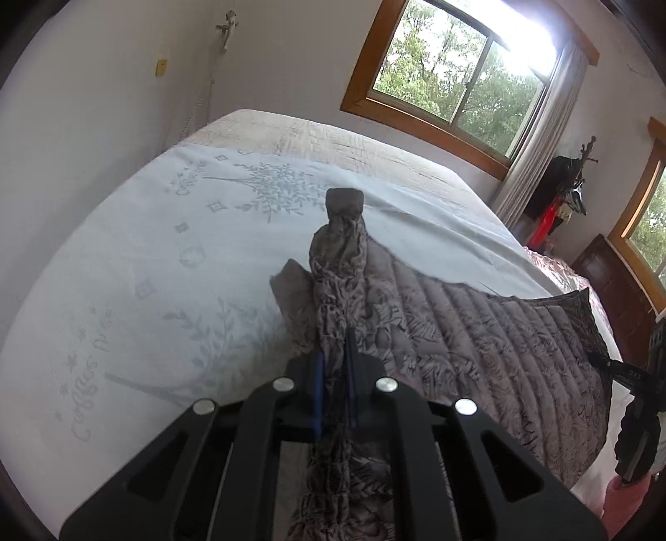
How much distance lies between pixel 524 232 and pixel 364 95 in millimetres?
1753

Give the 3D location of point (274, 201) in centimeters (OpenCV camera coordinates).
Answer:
(-8.5, -10.1, 36.1)

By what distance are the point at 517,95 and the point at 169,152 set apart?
230.9 cm

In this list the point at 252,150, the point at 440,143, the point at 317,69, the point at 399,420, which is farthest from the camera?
the point at 440,143

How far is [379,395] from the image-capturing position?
7.3 cm

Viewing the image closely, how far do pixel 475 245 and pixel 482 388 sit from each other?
34.7 centimetres

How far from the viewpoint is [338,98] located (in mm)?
1340

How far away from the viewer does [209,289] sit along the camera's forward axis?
0.724 ft

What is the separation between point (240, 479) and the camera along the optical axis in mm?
40

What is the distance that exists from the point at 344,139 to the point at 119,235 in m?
0.71

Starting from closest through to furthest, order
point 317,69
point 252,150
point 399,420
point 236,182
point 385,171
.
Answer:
point 399,420, point 236,182, point 252,150, point 385,171, point 317,69

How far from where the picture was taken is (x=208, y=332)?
0.626ft

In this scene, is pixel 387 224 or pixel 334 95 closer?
pixel 387 224

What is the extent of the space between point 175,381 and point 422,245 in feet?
1.23

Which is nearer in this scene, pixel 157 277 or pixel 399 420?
pixel 399 420

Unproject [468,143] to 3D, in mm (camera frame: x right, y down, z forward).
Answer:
(979, -929, 1527)

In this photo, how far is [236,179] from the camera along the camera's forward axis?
38.3 cm

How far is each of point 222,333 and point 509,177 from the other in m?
2.20

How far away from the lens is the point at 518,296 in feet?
1.25

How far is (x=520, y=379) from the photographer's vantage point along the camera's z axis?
0.660 feet

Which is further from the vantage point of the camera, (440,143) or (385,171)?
(440,143)

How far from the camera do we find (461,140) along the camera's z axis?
1514 millimetres

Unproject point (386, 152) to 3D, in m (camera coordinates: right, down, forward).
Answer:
(0.180, -0.399, 0.793)
